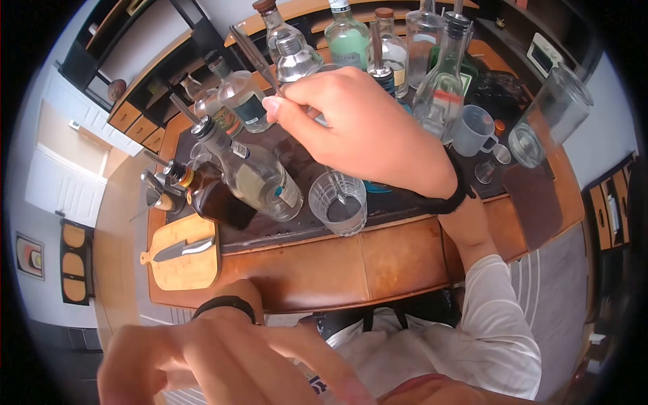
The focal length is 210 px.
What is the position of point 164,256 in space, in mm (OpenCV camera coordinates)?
(-453, 132, 431)

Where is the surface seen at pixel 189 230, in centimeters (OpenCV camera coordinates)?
(-34.6, 5.3, 43.1)

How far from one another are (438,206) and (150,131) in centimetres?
219.4

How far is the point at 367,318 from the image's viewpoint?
487 millimetres

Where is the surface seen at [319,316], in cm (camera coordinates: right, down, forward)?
(-2.6, 34.0, 59.3)

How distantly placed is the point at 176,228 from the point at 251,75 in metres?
0.425

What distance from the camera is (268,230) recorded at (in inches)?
16.00

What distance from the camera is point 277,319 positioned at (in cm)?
98.5

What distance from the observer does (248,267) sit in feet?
1.267

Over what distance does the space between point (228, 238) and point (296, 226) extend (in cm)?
16.6

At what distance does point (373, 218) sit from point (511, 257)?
294mm

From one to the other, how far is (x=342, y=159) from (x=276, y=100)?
0.064 metres

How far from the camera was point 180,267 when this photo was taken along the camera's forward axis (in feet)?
1.339

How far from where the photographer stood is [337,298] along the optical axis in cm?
33.9

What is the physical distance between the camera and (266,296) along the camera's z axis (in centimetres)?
36.5

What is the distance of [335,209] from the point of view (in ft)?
1.233

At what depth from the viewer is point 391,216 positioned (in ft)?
1.160

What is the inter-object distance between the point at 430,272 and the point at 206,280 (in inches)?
18.01
